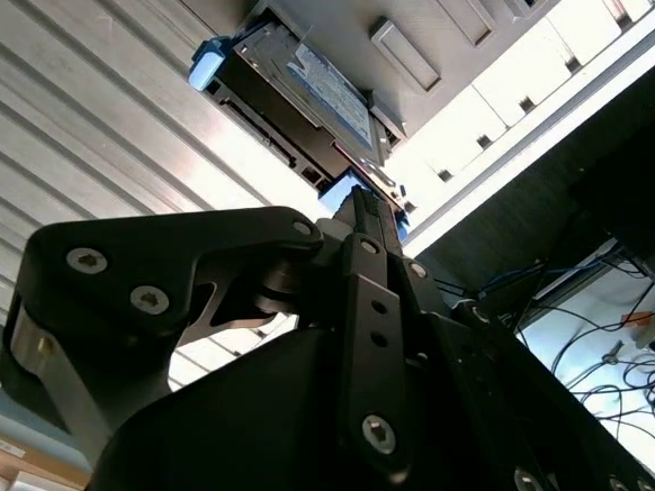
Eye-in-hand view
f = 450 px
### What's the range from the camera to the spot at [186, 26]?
Relative to the camera, the spot at [186, 26] sits at a depth of 308 millimetres.

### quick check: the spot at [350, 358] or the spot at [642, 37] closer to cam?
Comparing the spot at [350, 358] with the spot at [642, 37], the nearer to the camera is the spot at [350, 358].

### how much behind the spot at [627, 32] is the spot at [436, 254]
The offset in depth of the spot at [436, 254] relative to the spot at [627, 32] is 1027 millimetres.

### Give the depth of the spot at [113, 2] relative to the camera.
The spot at [113, 2] lies at roughly 302 millimetres from the camera.

